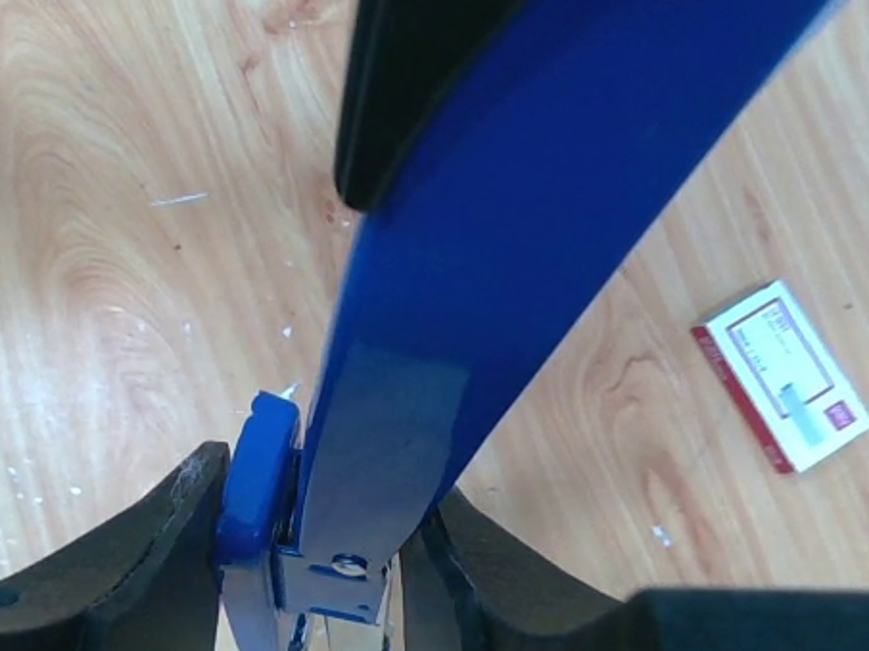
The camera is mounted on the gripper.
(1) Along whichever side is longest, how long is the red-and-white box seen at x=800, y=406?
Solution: 7.0 cm
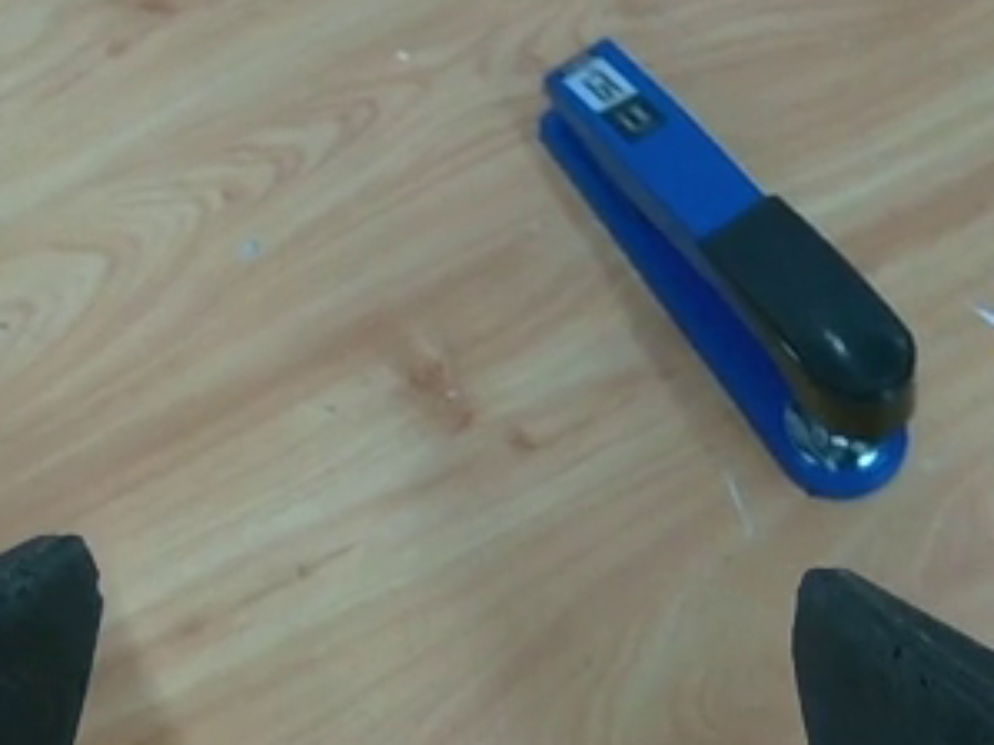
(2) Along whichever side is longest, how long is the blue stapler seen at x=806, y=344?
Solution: 14.9 cm
